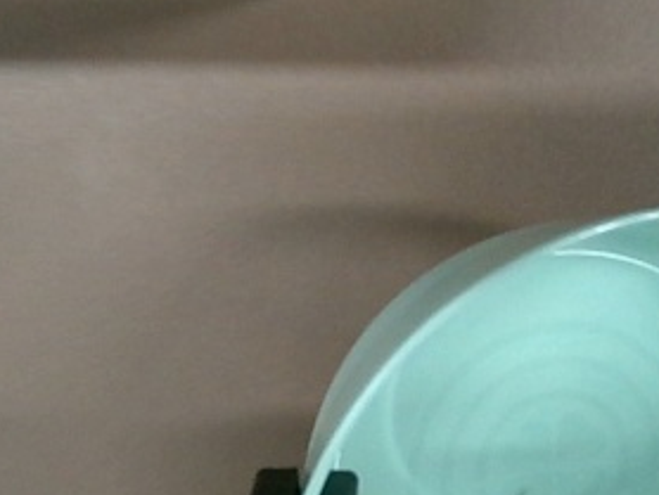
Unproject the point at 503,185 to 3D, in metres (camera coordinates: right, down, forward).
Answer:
(0.039, -0.014, 0.206)

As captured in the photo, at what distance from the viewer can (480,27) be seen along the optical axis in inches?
7.85

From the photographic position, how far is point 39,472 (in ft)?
0.729

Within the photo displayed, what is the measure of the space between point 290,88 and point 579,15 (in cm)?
6.6

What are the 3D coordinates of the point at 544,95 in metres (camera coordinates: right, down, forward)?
(0.048, -0.034, 0.202)

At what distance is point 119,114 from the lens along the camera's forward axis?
8.10 inches

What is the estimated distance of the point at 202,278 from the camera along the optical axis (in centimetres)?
21.2

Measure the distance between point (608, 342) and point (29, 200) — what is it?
5.11 inches

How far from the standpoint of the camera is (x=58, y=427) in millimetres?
220

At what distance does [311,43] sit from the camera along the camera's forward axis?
201 mm

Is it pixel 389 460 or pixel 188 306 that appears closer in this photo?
pixel 389 460

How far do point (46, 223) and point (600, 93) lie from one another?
5.05 inches

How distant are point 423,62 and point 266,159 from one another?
4.1 cm

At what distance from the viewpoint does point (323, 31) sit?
0.201 meters

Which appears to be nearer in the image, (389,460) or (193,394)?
(389,460)

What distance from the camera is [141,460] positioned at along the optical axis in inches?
8.69

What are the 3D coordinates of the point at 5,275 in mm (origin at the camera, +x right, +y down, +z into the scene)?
(-74, 6, 214)

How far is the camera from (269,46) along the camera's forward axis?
0.202 metres

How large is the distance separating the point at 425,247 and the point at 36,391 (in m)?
0.097

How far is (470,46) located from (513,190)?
0.111 ft
